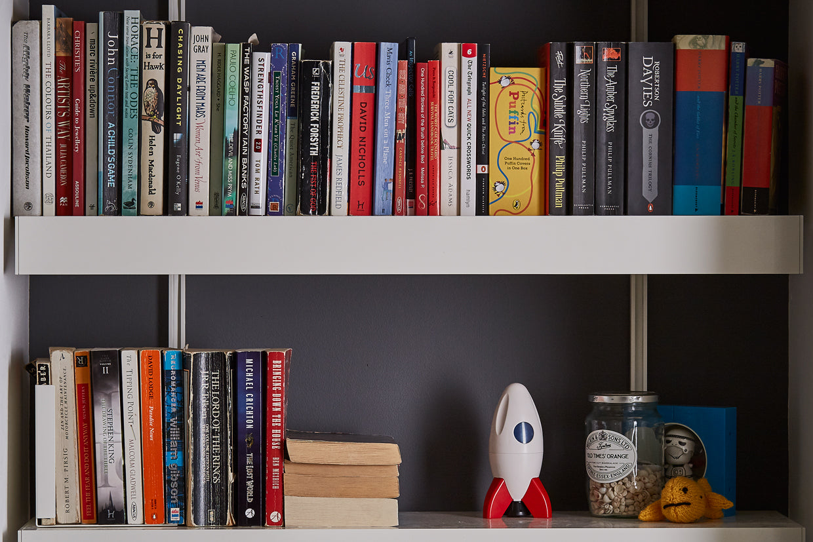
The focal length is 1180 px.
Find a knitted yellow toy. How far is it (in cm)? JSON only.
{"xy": [685, 502], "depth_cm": 135.0}
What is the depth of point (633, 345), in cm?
146.6
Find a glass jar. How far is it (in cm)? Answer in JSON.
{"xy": [623, 453], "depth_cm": 136.2}
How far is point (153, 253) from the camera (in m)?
1.33
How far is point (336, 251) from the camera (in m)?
1.33
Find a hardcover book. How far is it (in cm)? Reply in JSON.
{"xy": [132, 107], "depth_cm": 133.1}
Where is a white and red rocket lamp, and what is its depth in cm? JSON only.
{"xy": [515, 457], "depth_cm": 136.9}
